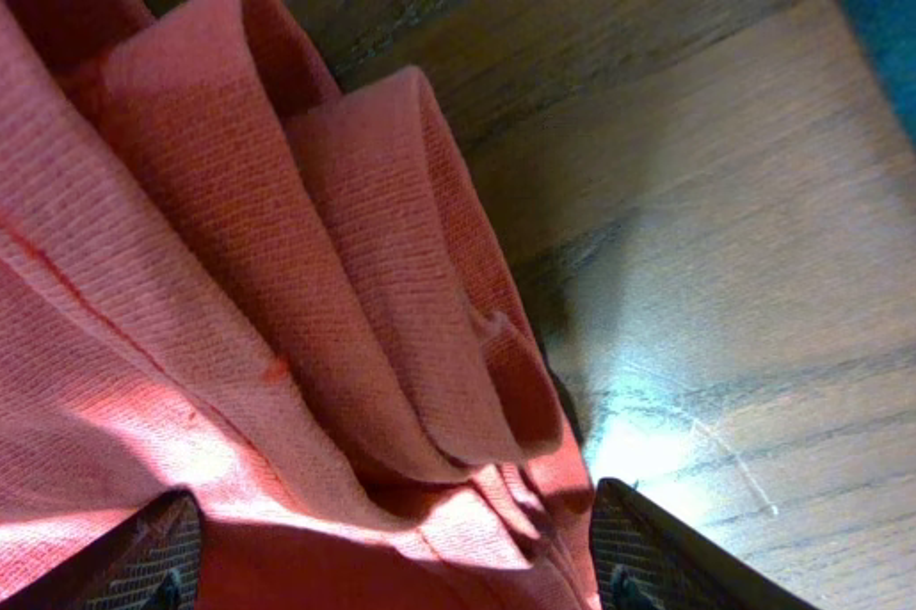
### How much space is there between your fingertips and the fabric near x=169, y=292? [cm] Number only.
5.6

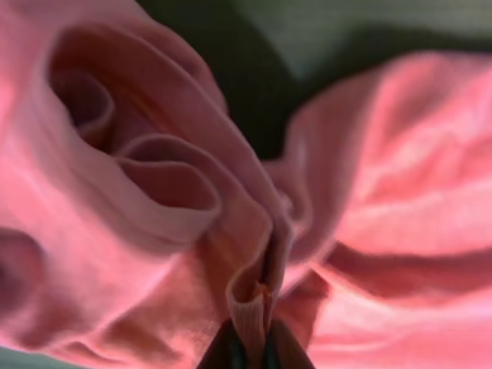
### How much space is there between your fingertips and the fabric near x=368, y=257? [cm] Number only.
11.1

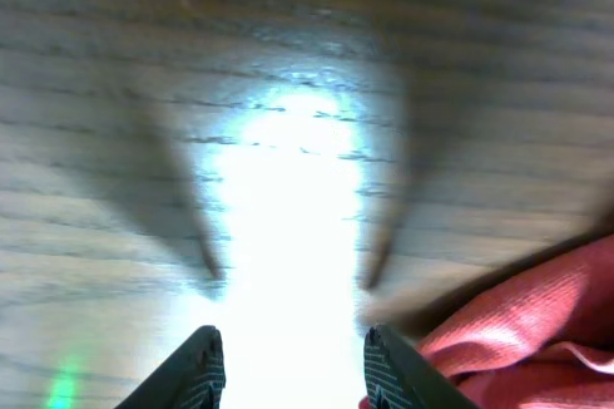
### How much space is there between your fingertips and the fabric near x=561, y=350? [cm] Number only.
6.6

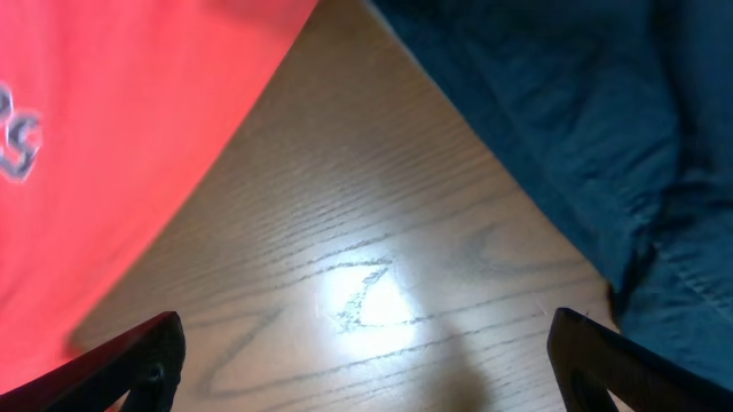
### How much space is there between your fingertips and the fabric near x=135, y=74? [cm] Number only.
22.6

